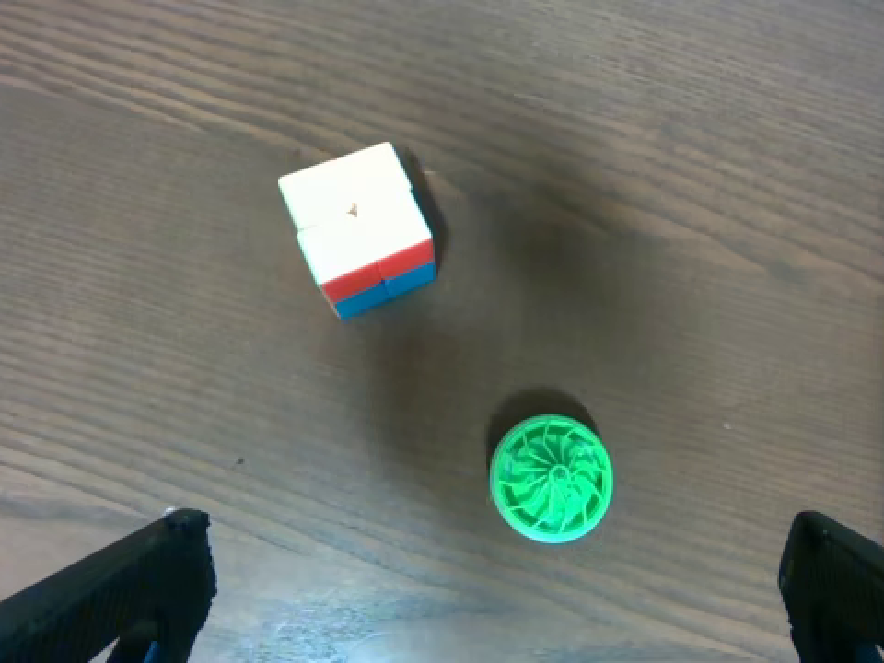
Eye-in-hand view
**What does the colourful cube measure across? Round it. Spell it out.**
five centimetres

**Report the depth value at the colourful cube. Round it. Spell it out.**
twenty-four centimetres

